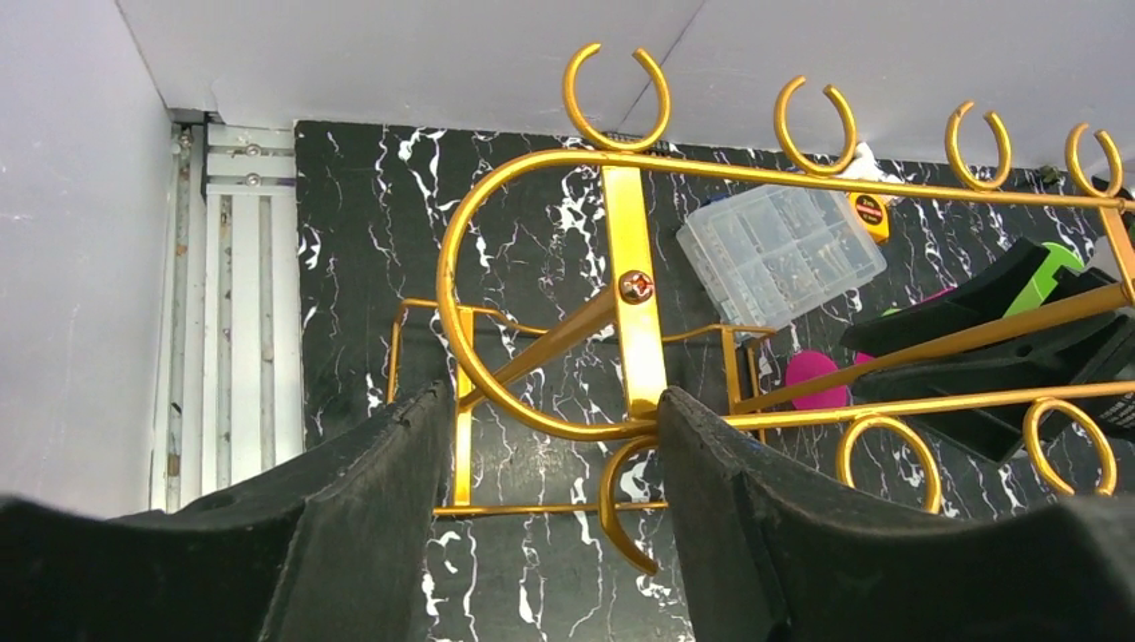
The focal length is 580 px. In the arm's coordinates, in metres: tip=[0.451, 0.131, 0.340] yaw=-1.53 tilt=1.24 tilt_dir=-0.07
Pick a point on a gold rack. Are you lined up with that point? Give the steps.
Gold rack: pixel (624, 306)
Where the gripper would land, going straight down: (419, 488)
Error right in the image ≈ 0.018 m
Error up in the image ≈ 0.024 m
Image right, in the arm's axes = (cos(yaw), sin(yaw)) = (cos(-1.53), sin(-1.53)) = (0.041, -0.999)
Image up, in the arm's axes = (-sin(yaw), cos(yaw)) = (0.999, 0.041)
Move = error right × image right + error up × image up = 0.018 × (0.041, -0.999) + 0.024 × (0.999, 0.041) = (0.025, -0.017) m
Goal = tip + move = (0.451, 0.131) + (0.025, -0.017) = (0.476, 0.114) m
Length of the move = √(0.025² + (-0.017)²) = 0.030 m
Lined up (within 0.02 m)? 0.030 ≥ 0.02, so no
